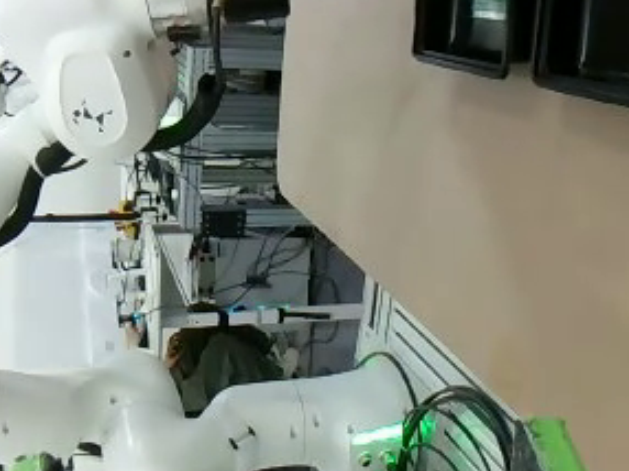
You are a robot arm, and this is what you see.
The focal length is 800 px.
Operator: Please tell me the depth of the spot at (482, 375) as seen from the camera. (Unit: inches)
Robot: 23.1 in.
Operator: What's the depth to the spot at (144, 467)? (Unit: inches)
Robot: 33.3 in.
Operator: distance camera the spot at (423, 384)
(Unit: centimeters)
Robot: 99.0 cm.
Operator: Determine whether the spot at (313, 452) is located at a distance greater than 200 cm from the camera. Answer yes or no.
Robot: No.
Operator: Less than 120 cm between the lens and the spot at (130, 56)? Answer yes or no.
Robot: Yes.
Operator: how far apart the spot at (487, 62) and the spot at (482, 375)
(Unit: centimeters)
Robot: 23.2 cm.
